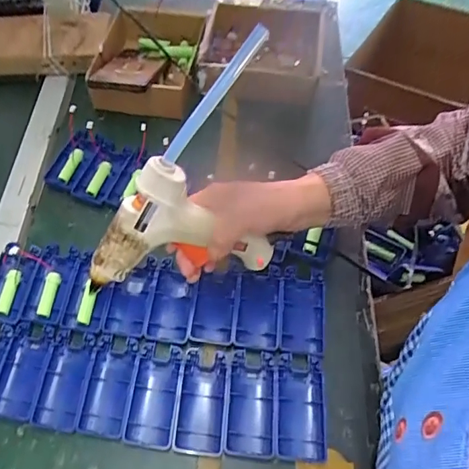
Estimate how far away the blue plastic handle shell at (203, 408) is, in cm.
44.0
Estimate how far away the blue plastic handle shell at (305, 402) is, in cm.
43.3
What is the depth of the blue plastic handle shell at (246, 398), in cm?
43.6
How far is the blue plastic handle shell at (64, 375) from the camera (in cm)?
46.1
